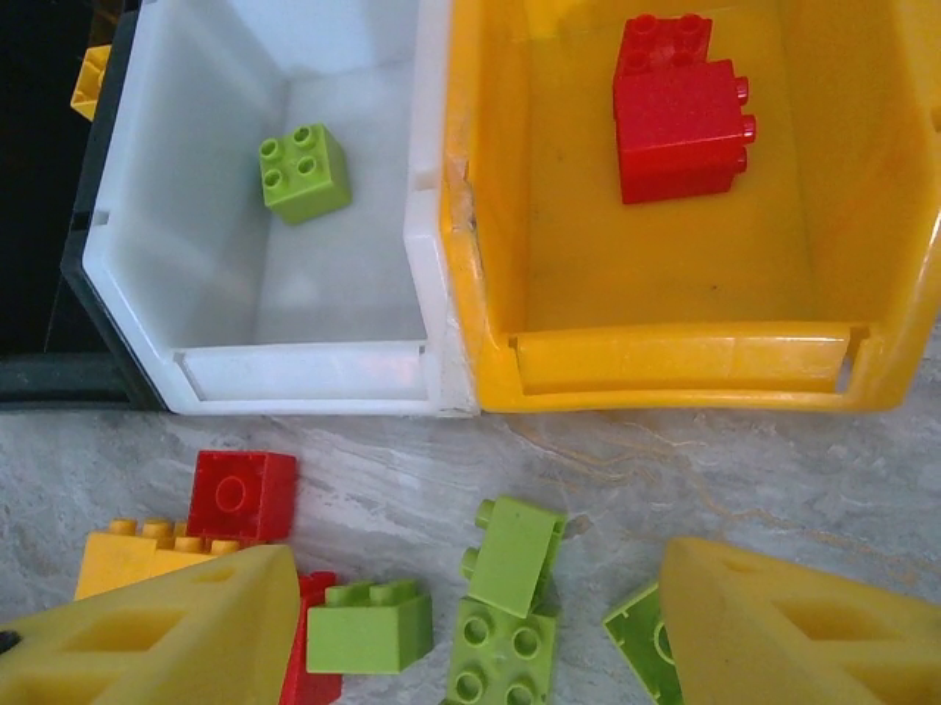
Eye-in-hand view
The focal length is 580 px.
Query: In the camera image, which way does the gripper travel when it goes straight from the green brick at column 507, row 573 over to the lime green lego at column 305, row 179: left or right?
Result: left
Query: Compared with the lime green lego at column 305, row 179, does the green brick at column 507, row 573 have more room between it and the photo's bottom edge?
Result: no
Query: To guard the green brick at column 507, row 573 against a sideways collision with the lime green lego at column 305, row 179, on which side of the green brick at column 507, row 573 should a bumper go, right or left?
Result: left
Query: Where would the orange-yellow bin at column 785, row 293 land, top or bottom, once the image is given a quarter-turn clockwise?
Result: bottom
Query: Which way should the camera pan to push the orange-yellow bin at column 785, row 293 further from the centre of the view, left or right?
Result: left
